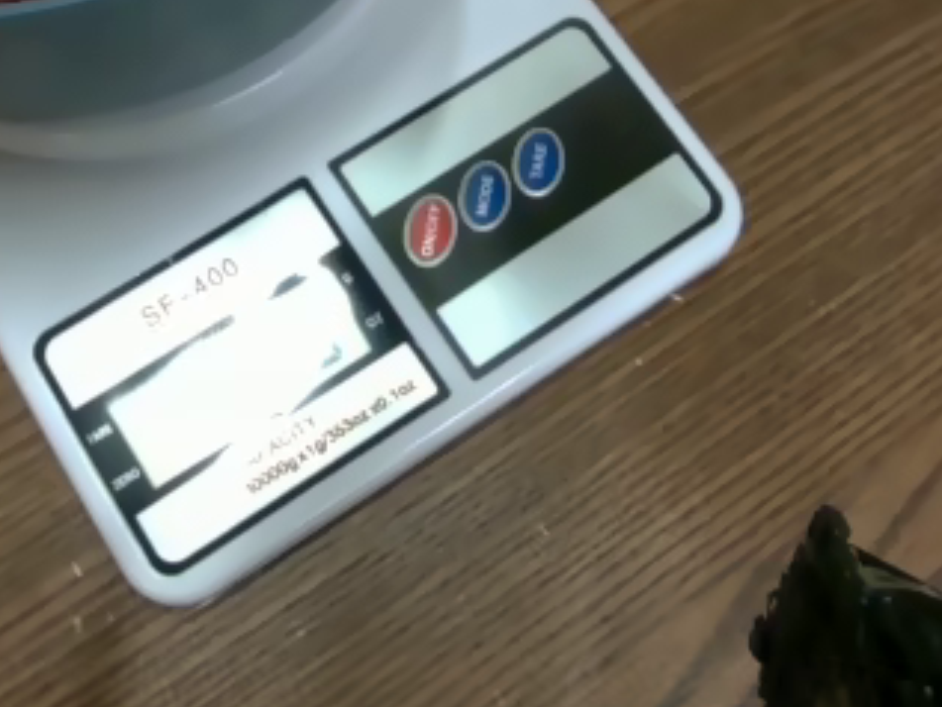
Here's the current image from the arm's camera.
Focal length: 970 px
If this image were displayed normally, would the display at 242,369 show up on the right or left half? Return JSON. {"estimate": "left"}
Is a small leftward camera yaw a good way to centre the scale at 286,265? Return JSON. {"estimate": "yes"}
